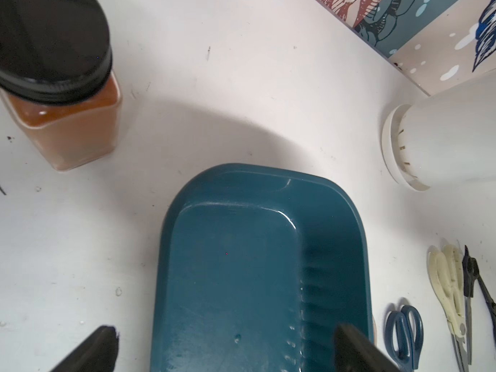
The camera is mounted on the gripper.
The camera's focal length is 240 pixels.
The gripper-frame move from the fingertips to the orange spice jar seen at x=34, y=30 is 62 mm to the left, 97 mm up and 30 mm forward.
